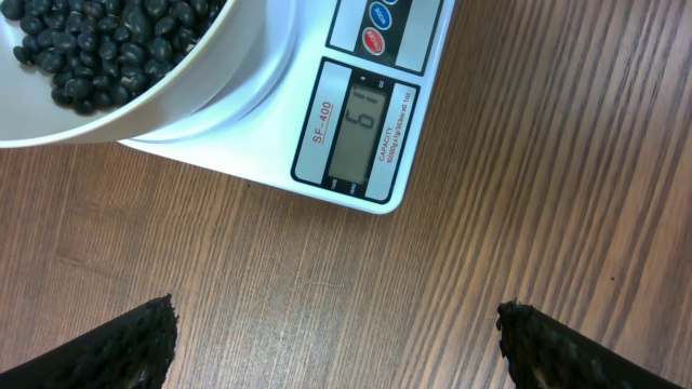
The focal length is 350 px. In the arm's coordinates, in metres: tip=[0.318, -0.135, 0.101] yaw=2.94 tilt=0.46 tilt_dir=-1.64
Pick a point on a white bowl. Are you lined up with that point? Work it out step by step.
White bowl: at (37, 123)
Where the gripper would land: (358, 253)
Offset right in the image ≈ -0.136 m
Offset up in the image ≈ 0.064 m
Image right, in the arm's axes = (cos(yaw), sin(yaw)) = (cos(2.94), sin(2.94)) = (-0.980, 0.200)
Image up, in the arm's axes = (-sin(yaw), cos(yaw)) = (-0.200, -0.980)
Move = offset right · image right + offset up · image up = -0.136 · (-0.980, 0.200) + 0.064 · (-0.200, -0.980) = (0.120, -0.090) m
Target = tip + move = (0.318, -0.135) + (0.120, -0.090) = (0.438, -0.225) m
Length of the move = √(0.120² + (-0.090)²) = 0.150 m
Lined up (within 0.02 m)? 0.150 ≥ 0.02, so no
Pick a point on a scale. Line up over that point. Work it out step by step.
Scale: at (308, 128)
Where the gripper would land: (358, 253)
Offset right in the image ≈ -0.026 m
Offset up in the image ≈ 0.069 m
Image right, in the arm's axes = (cos(yaw), sin(yaw)) = (cos(2.94), sin(2.94)) = (-0.980, 0.200)
Image up, in the arm's axes = (-sin(yaw), cos(yaw)) = (-0.200, -0.980)
Move = offset right · image right + offset up · image up = -0.026 · (-0.980, 0.200) + 0.069 · (-0.200, -0.980) = (0.012, -0.073) m
Target = tip + move = (0.318, -0.135) + (0.012, -0.073) = (0.330, -0.208) m
Length of the move = √(0.012² + (-0.073)²) = 0.074 m
Lined up before moving (within 0.02 m)? 0.074 ≥ 0.02, so no
